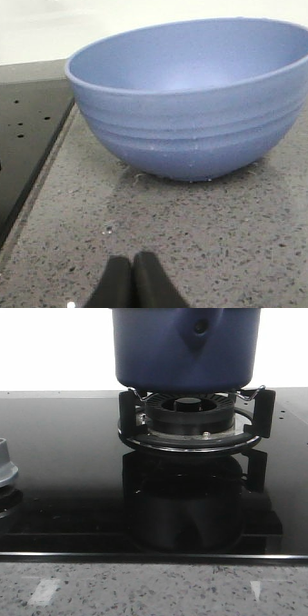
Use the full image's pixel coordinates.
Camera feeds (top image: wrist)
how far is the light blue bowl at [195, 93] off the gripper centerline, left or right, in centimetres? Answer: 2.9 centimetres right
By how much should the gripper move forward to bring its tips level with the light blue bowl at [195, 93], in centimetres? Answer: about 10.3 centimetres
